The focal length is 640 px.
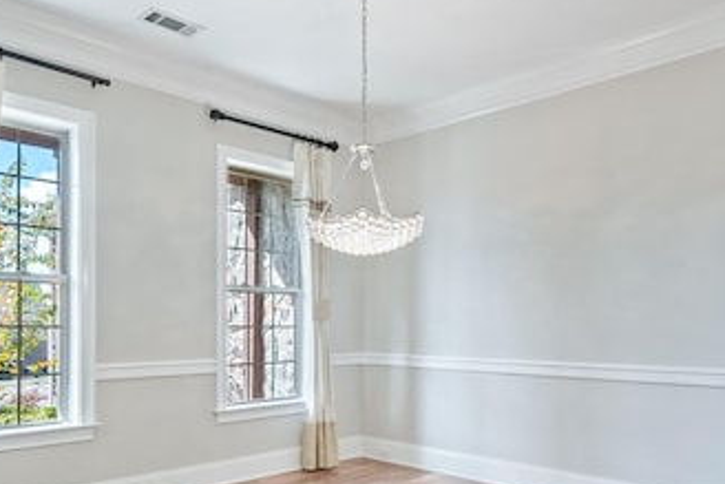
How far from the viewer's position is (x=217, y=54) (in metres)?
4.44

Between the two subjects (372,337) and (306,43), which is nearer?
(306,43)

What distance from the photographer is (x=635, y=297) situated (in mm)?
3965

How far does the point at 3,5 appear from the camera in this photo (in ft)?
12.5

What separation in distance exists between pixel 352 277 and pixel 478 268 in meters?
1.23

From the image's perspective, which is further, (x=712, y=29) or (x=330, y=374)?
(x=330, y=374)

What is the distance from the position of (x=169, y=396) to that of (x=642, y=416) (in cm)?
311

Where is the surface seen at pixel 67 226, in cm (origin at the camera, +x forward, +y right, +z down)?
(411, -181, -7)

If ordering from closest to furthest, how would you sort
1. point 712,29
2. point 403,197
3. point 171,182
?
point 712,29 < point 171,182 < point 403,197

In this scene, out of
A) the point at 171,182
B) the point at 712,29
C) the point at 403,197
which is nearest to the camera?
the point at 712,29

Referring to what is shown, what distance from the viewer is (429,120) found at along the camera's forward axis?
532cm

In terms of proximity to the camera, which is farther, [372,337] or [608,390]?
[372,337]

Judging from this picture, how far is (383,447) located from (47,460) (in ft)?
8.61

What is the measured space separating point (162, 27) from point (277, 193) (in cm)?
158

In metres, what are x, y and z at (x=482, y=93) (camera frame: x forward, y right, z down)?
(4.92, 0.90, -1.06)

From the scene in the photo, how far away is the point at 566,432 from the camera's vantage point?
13.7ft

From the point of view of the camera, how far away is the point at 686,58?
392cm

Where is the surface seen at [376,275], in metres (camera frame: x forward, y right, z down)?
(5.64, 0.14, 0.32)

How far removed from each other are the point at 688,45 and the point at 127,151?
3503 millimetres

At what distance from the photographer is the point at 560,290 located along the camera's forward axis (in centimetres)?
435

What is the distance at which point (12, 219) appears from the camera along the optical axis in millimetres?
3972

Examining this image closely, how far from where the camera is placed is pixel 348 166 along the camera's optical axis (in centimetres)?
559

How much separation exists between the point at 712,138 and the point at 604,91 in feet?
2.58
